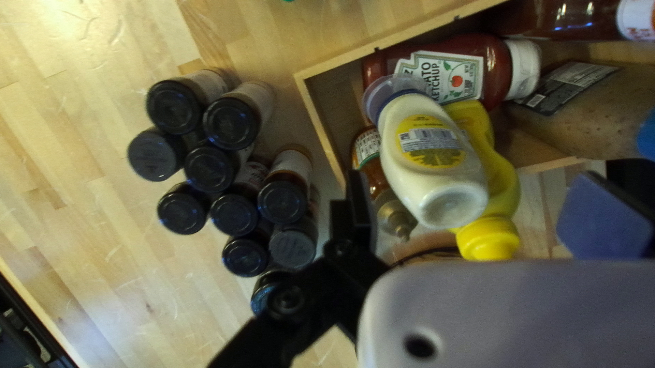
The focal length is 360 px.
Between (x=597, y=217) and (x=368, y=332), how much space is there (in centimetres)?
11.0

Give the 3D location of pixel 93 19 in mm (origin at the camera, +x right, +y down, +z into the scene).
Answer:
(-227, -159, 359)

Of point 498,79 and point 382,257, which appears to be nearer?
point 498,79

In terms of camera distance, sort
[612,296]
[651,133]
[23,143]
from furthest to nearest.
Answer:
[23,143], [651,133], [612,296]

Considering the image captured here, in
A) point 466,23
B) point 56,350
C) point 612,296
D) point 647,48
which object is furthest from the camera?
point 56,350

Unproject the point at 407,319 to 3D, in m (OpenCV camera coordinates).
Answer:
(0.017, 0.027, 0.069)

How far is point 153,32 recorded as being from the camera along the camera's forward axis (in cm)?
36.2

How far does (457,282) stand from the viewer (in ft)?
0.25

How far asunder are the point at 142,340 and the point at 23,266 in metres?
0.19

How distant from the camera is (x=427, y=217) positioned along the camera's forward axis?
21.8 cm

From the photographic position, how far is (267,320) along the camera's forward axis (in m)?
0.09

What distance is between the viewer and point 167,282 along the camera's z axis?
0.48 metres

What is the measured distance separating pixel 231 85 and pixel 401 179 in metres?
0.23

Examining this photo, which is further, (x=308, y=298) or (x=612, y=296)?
(x=308, y=298)

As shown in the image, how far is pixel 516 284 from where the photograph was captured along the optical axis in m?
0.07

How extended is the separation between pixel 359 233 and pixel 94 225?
0.46 metres

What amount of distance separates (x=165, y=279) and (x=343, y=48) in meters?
0.37

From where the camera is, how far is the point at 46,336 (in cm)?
52.7

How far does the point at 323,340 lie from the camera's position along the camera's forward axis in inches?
20.38

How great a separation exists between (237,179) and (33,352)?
0.46m

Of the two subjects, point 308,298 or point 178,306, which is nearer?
point 308,298

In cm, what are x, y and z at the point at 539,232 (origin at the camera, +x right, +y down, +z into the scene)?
(26.9, 6.6, 44.1)

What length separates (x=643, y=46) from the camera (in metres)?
0.26
